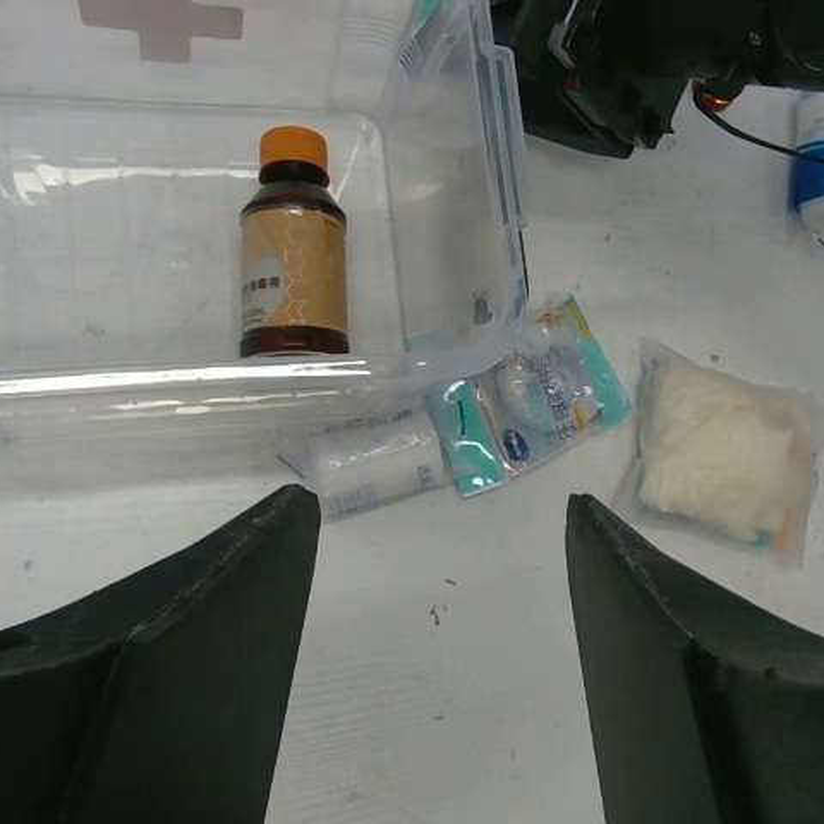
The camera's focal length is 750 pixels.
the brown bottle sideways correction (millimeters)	left: 65
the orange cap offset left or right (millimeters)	left: 71
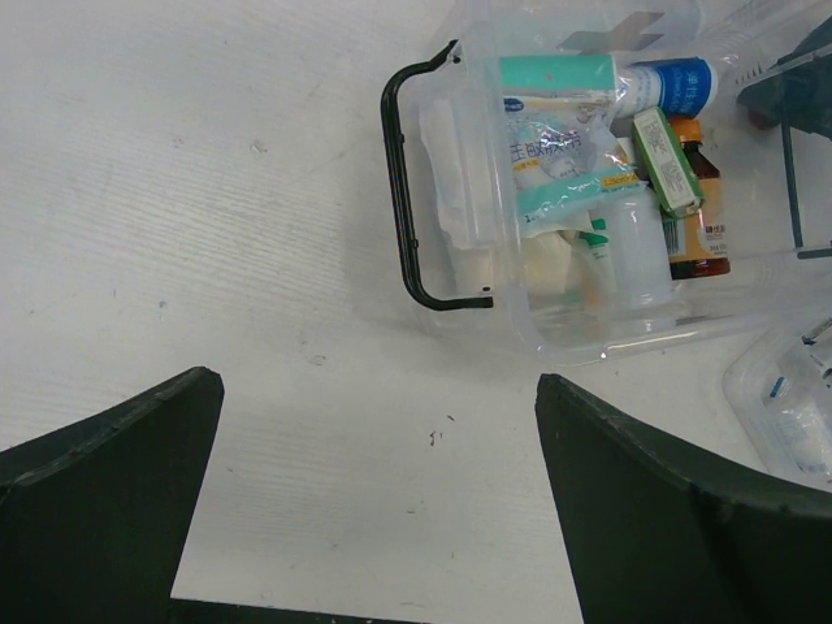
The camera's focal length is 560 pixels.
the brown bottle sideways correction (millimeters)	right: 182
